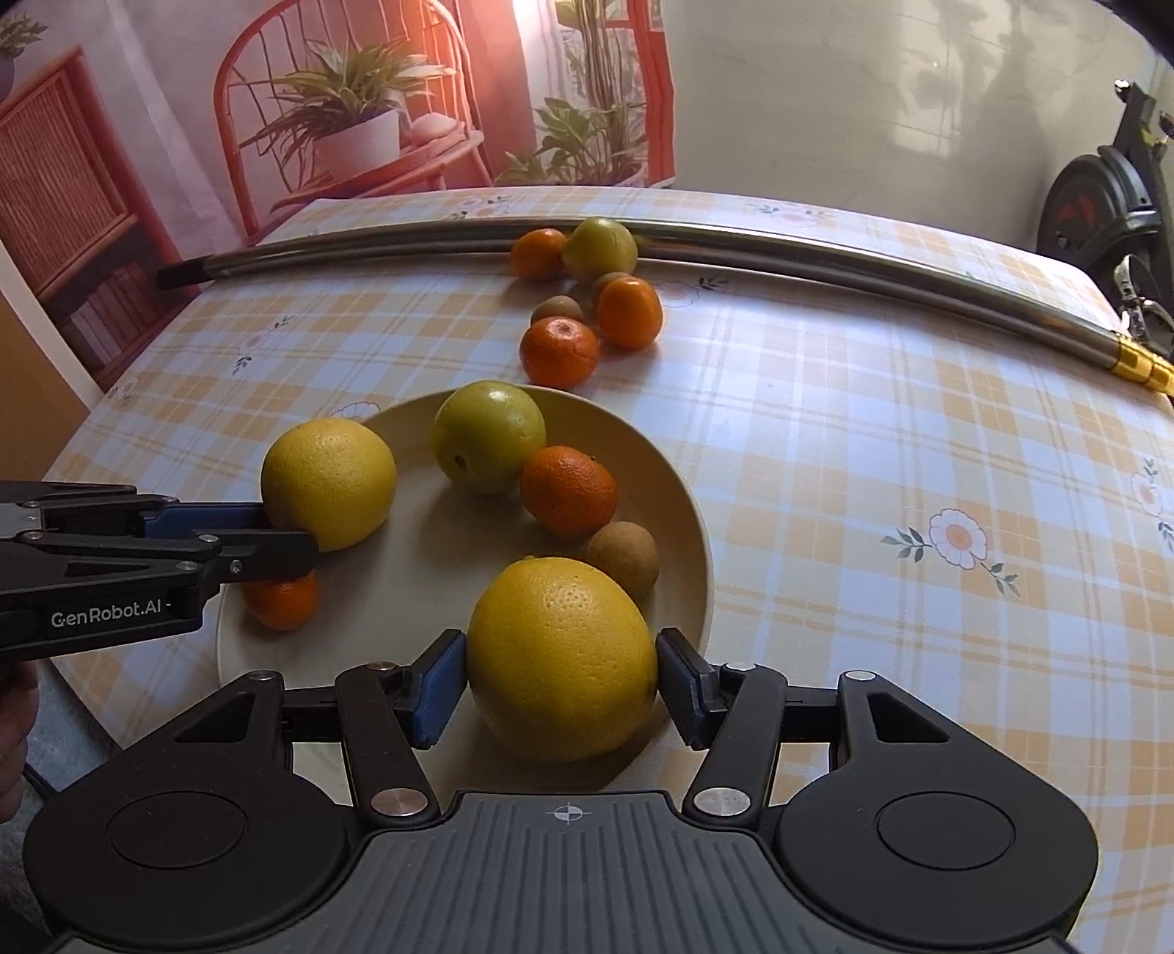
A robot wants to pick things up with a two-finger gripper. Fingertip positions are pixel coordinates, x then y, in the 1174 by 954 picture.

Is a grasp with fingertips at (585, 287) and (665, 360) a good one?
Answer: No

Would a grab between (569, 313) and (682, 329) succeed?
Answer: Yes

